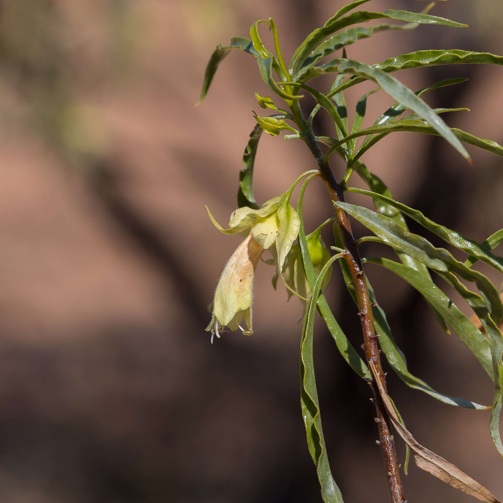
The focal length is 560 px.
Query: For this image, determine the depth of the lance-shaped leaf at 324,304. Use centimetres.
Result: It's roughly 9.6 centimetres from the lens.
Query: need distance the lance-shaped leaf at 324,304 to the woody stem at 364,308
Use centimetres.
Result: 0.7 centimetres
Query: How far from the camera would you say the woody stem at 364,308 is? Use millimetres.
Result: I'd say 94 millimetres.
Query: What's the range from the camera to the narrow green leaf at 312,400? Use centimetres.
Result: 8.5 centimetres, roughly.
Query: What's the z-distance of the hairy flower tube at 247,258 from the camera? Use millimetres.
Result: Roughly 95 millimetres.
